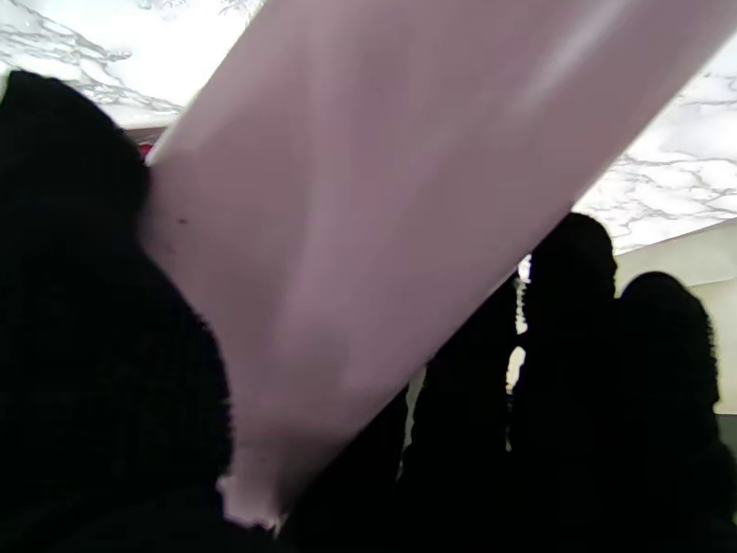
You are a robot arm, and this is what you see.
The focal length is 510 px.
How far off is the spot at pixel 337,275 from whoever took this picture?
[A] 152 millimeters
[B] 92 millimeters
B
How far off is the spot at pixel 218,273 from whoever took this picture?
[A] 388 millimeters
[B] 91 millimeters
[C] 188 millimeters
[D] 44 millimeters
B
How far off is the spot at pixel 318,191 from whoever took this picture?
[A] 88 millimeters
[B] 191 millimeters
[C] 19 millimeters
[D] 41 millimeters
A
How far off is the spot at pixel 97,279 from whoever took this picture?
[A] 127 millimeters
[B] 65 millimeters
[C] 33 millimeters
B
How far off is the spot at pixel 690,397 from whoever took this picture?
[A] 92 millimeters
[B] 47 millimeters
A
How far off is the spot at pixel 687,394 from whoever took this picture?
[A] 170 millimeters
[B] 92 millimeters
B
